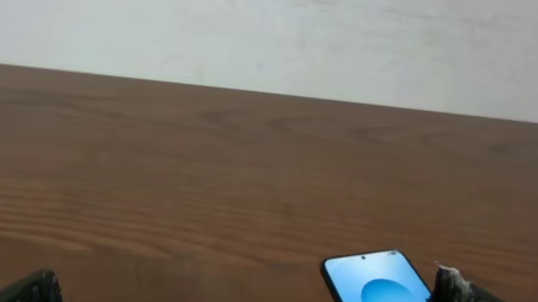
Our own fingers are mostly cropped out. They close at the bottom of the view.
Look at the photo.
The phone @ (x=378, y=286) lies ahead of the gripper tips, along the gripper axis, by 16 cm.
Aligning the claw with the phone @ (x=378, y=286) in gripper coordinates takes 10 cm to the right and 15 cm down.
